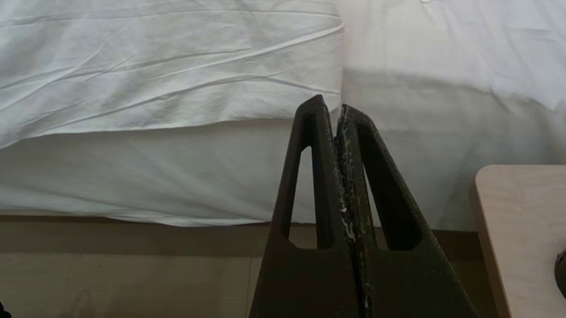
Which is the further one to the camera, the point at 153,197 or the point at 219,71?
the point at 153,197

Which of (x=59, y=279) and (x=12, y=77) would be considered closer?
(x=12, y=77)

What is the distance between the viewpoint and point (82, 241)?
902 millimetres

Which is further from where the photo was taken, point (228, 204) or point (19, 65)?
point (228, 204)

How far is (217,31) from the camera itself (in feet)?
1.097

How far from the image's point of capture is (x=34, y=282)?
856mm

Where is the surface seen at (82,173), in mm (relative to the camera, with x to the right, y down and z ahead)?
(-214, 15, 472)

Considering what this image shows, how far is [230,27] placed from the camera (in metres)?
0.332

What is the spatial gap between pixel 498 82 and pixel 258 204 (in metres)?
0.277

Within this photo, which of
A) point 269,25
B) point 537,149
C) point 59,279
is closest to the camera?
point 269,25

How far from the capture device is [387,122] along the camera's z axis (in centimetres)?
37.8

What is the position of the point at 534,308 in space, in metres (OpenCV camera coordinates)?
(0.165, 0.099, 0.279)

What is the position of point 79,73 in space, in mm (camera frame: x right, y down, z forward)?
(-163, -69, 351)

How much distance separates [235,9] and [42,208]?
37.3 cm

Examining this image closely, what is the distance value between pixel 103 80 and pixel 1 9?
0.291 ft

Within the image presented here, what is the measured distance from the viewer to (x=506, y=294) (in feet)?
0.936

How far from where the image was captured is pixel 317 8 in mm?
306

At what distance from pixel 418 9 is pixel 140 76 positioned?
0.788 ft

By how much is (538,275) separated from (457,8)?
22.3 cm

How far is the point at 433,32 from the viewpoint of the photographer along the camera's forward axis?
13.94 inches

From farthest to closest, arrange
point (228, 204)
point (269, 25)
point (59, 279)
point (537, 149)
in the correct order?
1. point (59, 279)
2. point (228, 204)
3. point (537, 149)
4. point (269, 25)

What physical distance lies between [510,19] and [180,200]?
1.238 ft

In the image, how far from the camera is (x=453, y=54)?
0.349 meters
